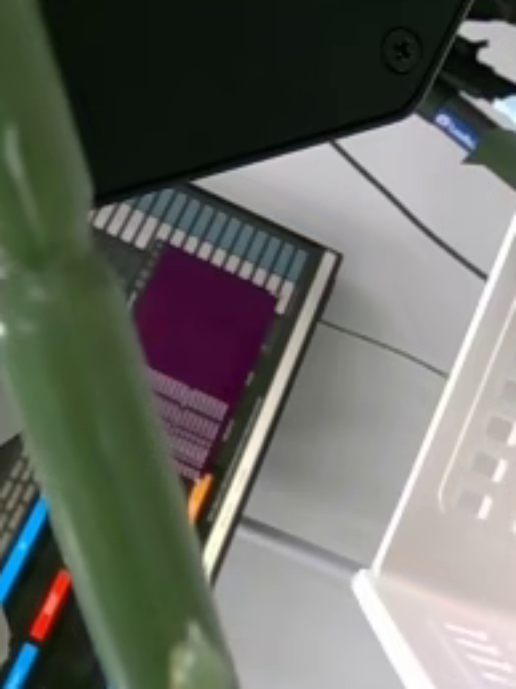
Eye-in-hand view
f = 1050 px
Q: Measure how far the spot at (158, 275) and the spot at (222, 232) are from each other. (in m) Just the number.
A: 0.17
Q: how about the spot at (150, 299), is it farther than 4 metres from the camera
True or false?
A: false
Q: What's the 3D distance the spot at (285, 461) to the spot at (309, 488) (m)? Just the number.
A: 0.08
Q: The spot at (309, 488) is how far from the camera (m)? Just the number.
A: 2.24
